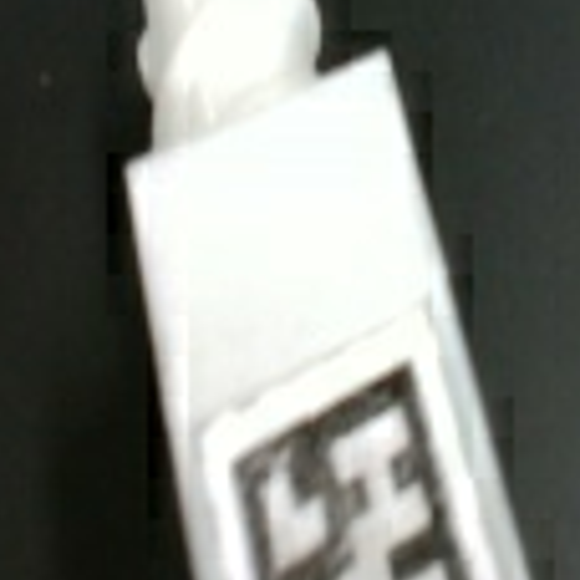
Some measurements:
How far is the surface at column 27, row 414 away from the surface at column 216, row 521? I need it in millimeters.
48 mm

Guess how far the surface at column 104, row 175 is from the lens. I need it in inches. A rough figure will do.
5 in

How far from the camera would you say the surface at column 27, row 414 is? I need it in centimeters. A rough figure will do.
11 cm

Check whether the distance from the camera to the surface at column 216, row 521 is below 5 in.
Yes

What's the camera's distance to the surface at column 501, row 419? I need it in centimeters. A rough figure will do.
11 cm

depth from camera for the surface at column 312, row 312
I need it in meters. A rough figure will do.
0.08 m

